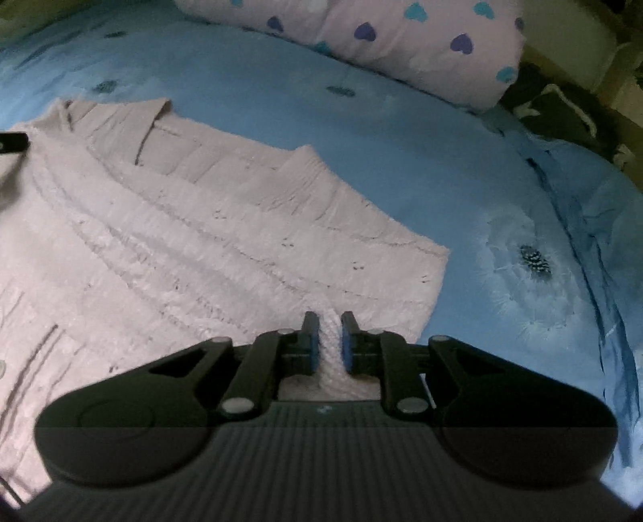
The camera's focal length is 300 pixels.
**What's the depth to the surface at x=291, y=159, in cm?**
24.3

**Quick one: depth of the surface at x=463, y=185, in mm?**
323

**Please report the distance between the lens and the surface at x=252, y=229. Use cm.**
19.1

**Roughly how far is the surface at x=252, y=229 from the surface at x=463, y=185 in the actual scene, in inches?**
10.1

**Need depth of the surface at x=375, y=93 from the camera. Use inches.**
17.9

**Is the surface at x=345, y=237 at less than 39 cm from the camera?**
Yep

